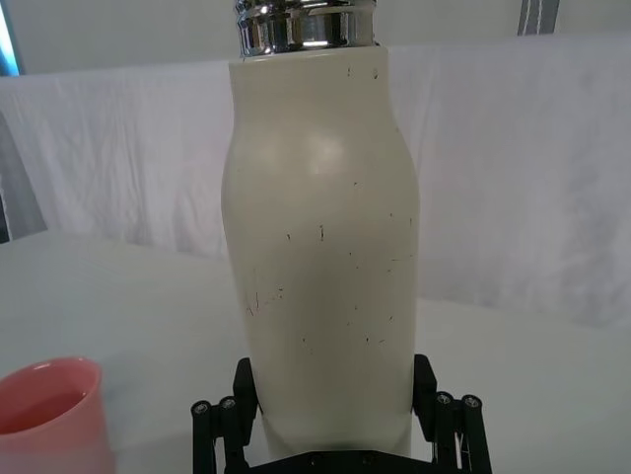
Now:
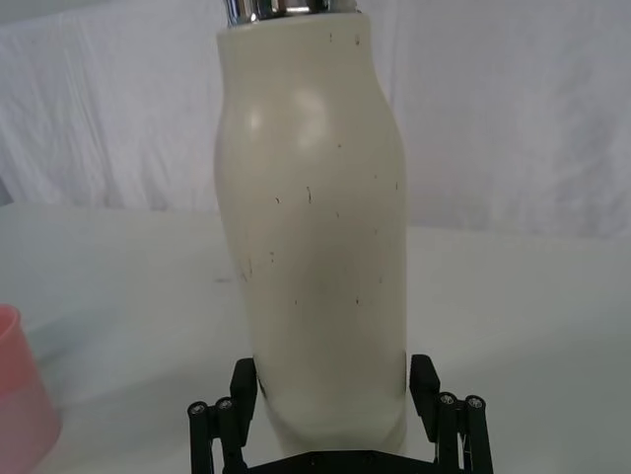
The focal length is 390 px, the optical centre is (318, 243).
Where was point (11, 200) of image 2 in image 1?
[45, 227]
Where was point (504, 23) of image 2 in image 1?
[521, 128]
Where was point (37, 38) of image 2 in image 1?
[97, 88]
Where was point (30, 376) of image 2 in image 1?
[101, 427]
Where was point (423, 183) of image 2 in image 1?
[438, 256]
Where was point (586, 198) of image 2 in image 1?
[588, 287]
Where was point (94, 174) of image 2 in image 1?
[128, 210]
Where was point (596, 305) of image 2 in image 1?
[594, 397]
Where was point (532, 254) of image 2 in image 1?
[537, 337]
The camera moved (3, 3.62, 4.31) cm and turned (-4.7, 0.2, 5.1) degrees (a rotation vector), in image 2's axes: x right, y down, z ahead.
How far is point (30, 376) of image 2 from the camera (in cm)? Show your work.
Same point in image 1: (101, 427)
Lens distortion: small
Corrected for the turn = (101, 427) rotated by (4.7, -0.2, -5.1) degrees = (122, 407)
Parallax in x = 122 - 30 = 92 px
Pixels from centre = 122 - 318 = -196 px
Depth = (focal length * move right - pixels from centre * move ahead) / parallax = (390 * 3 - (-196) * 4.31) / 92 = (1170 - (-844.76)) / 92 = 2014.76 / 92 = 21.9 cm
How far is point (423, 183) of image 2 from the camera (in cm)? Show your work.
Same point in image 1: (438, 256)
Lens distortion: small
Corrected for the turn = (438, 256) rotated by (4.7, -0.2, -5.1) degrees = (436, 213)
Parallax in y = 213 - 183 = 30 px
Pixels from centre = 213 - 243 = -30 px
Depth = (focal length * move down - pixels from centre * move ahead) / parallax = (390 * 3.62 - (-30) * 4.31) / 30 = (1411.8 - (-129.3)) / 30 = 1541.1 / 30 = 51.4 cm
